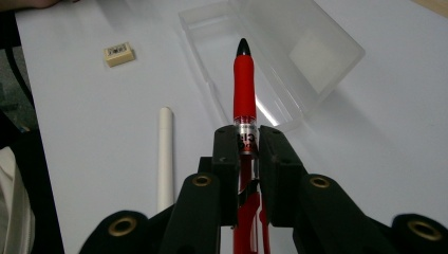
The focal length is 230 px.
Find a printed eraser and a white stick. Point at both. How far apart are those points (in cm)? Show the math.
Printed eraser: pixel (118, 55), depth ≈ 28.3 cm
White stick: pixel (165, 187), depth ≈ 19.9 cm
Offset in the image plane ≈ 16.2 cm
Depth offset = 28.3 − 19.9 = 8.4 cm
Distance = √(offset in the image plane² + depth offset²) = √(16.2² + 8.4²) = 18.2 cm
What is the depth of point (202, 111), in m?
0.247
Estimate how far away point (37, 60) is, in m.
0.304
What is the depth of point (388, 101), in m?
0.242
